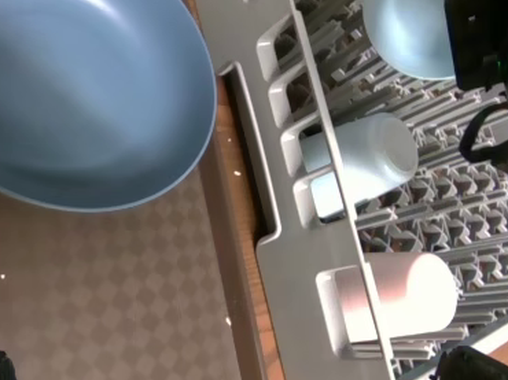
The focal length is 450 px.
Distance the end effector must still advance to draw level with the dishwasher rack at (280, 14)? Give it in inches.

11.6 in.

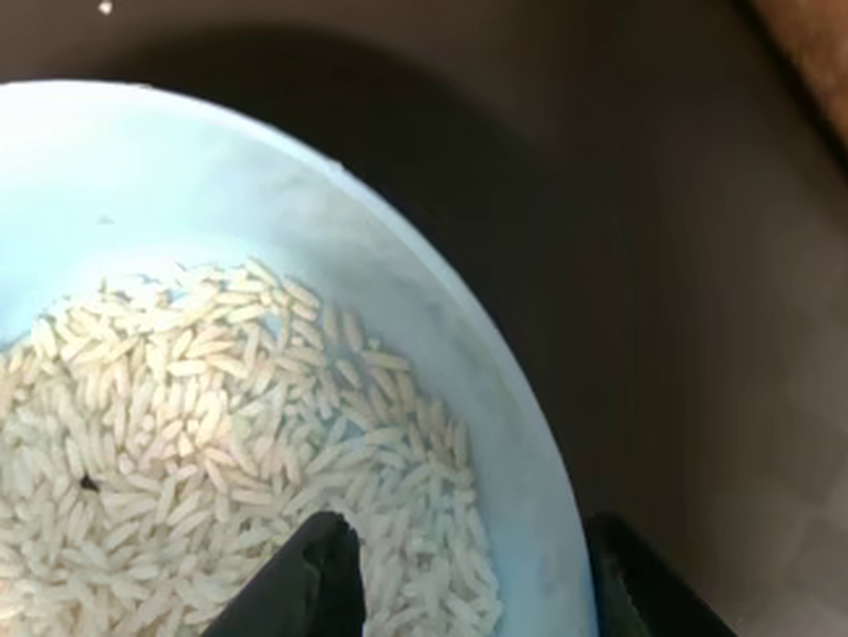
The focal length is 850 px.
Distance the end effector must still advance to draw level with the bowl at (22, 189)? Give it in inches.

1.0 in.

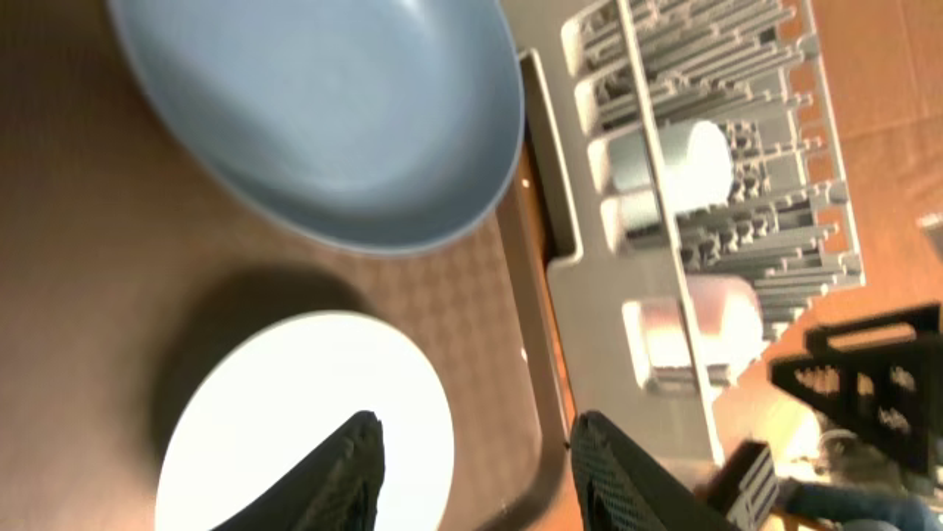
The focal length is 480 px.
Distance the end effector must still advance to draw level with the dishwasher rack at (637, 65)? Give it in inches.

9.4 in.

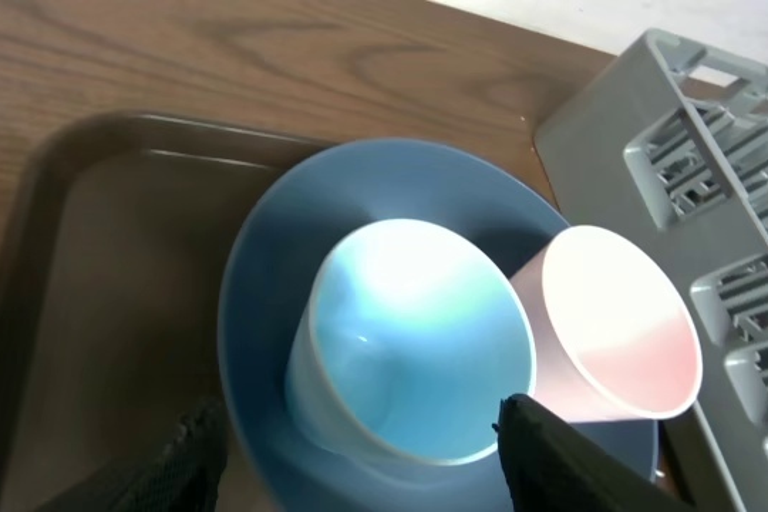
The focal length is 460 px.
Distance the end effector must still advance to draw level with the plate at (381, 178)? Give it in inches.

6.2 in.

